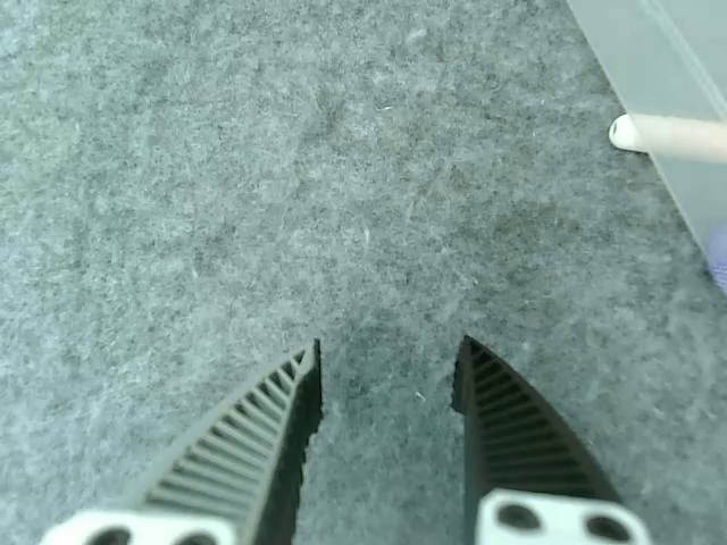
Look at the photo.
The distance between the lens and point <482, 28> is 0.181 m.
The distance between the lens and point <217, 527> is 0.072 m.
The distance between the lens and point <327, 521> is 0.141 m.
The distance between the lens and point <30, 31> is 0.184 m.
